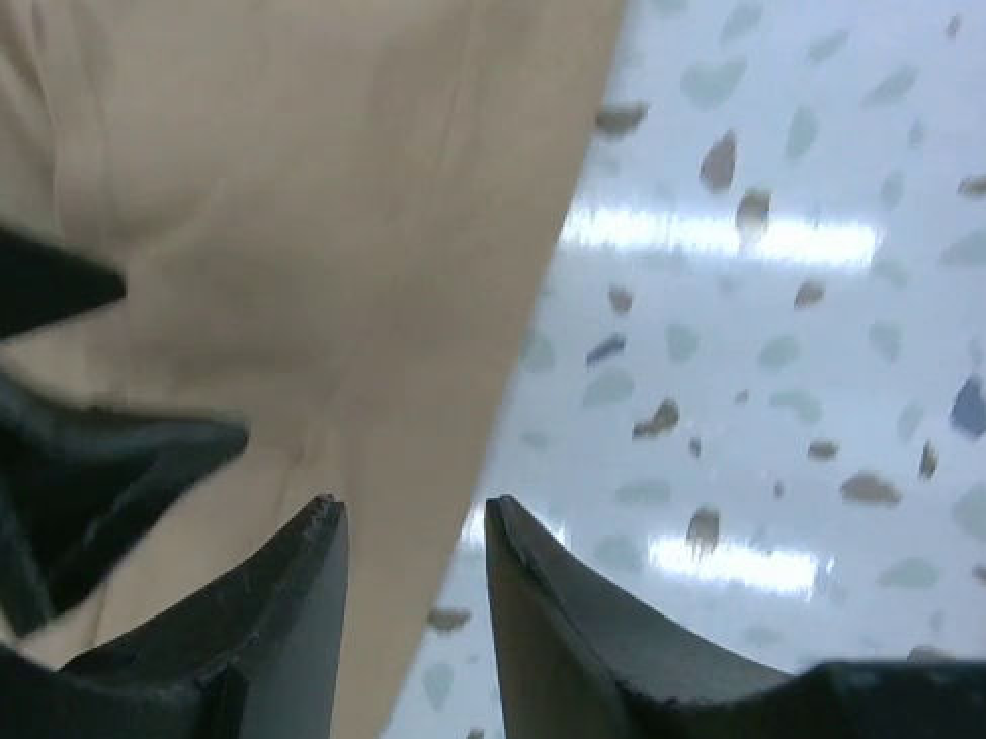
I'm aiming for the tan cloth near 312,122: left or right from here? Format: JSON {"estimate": "left"}
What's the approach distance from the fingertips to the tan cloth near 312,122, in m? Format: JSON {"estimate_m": 0.207}
